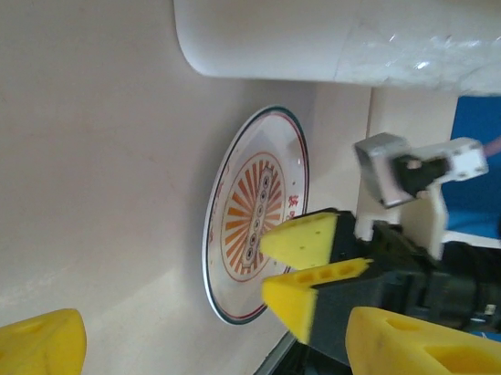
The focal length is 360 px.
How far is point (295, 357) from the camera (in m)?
0.467
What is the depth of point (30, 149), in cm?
14.2
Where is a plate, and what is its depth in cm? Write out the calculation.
Pixel: (260, 186)
Edge pixels: (224, 320), (284, 108)
Span in pixels = √((284 - 224)² + (320 - 108)²) = 220 px
True span ≈ 18.3 cm
Distance from the camera = focal length · true span / span in pixels = 360 · 18.3 / 220 = 29.9 cm
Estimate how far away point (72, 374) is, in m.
0.087
